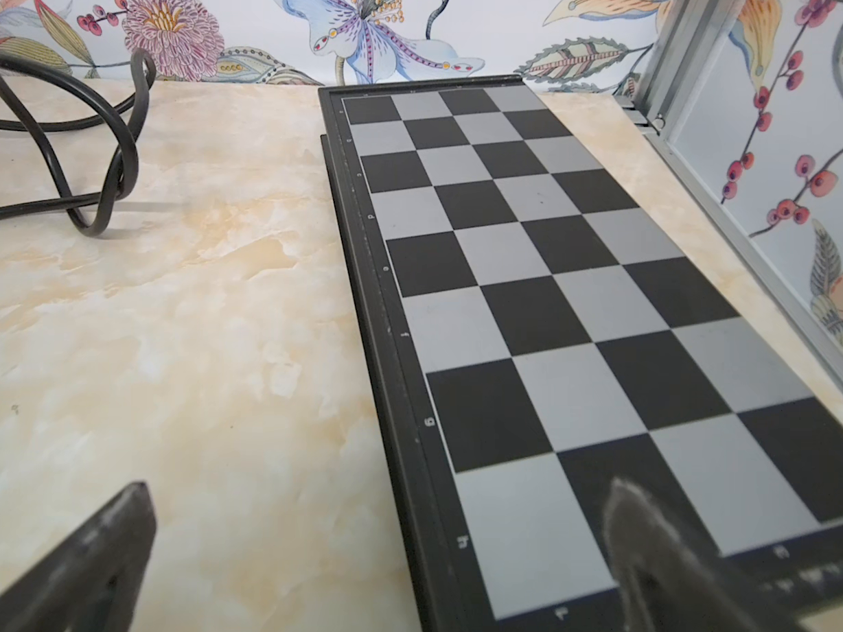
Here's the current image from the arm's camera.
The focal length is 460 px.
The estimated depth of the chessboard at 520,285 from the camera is 21 centimeters.
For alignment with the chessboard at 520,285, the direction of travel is right.
